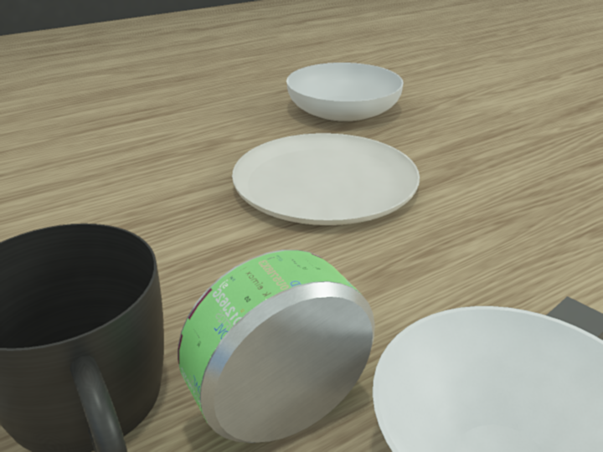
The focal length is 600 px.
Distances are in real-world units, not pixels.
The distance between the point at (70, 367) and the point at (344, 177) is 29.9 cm.
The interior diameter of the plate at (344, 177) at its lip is 14.5 cm.
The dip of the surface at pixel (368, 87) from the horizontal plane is 39 degrees.
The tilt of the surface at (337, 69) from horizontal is 81 degrees.
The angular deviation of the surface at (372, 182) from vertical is 90 degrees.
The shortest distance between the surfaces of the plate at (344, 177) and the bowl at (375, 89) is 3.1 cm.
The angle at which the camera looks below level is 32 degrees.
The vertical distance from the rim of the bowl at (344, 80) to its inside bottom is 2.9 cm.
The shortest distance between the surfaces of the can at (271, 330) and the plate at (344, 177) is 12.3 cm.
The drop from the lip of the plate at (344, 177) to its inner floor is 1.0 cm.
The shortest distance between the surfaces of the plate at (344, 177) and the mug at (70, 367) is 13.6 cm.
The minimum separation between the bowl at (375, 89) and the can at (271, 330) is 29.6 cm.
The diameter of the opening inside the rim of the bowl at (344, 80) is 11.4 cm.
